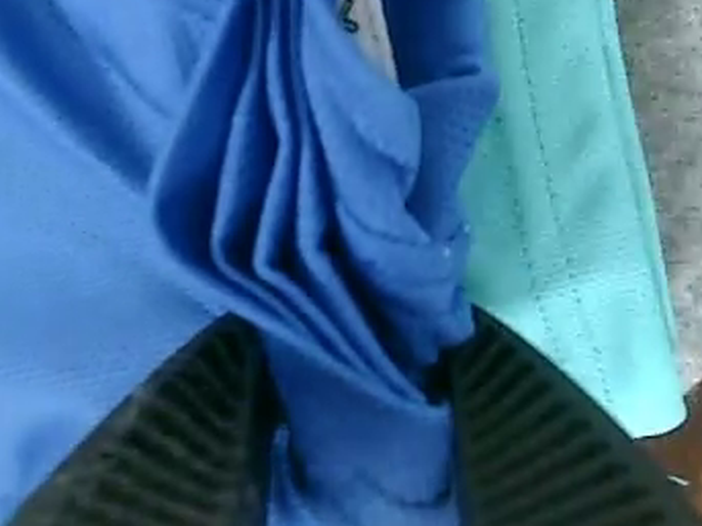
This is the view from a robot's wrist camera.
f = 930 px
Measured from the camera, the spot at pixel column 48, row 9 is 130 mm away.
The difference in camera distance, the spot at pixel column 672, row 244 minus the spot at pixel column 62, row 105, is 50 mm.
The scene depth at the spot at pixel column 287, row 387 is 124 mm.
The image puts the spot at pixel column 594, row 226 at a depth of 154 mm.
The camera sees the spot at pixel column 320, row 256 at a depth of 117 mm.
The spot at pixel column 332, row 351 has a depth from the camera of 120 mm.
